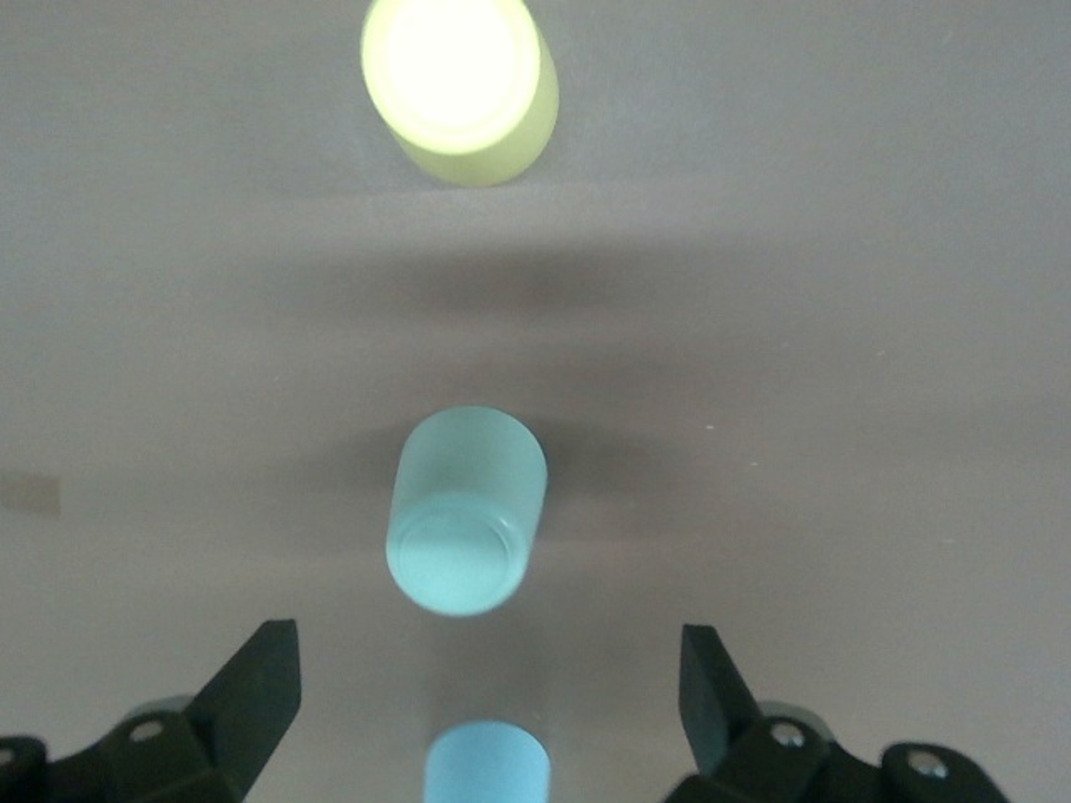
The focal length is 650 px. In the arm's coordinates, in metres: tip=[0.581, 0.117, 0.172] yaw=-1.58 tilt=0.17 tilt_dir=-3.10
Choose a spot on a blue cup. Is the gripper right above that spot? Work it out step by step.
Blue cup: at (471, 484)
Where the gripper would land: (509, 461)
Gap right in the picture: about -0.015 m
Gap up in the picture: about 0.000 m
Picture right, in the arm's axes = (cos(yaw), sin(yaw)) = (cos(-1.58), sin(-1.58)) = (-0.009, -1.000)
Picture up, in the arm's axes = (-sin(yaw), cos(yaw)) = (1.000, -0.009)
Move = gap right * picture right + gap up * picture up = -0.015 * (-0.009, -1.000) + 0.000 * (1.000, -0.009) = (0.000, 0.015) m
Target = tip + move = (0.581, 0.117) + (0.000, 0.015) = (0.581, 0.132) m
Distance to move = sqrt(0.000^2 + 0.015^2) = 0.015 m
Lined up (within 0.02 m)? 0.015 < 0.02, so yes
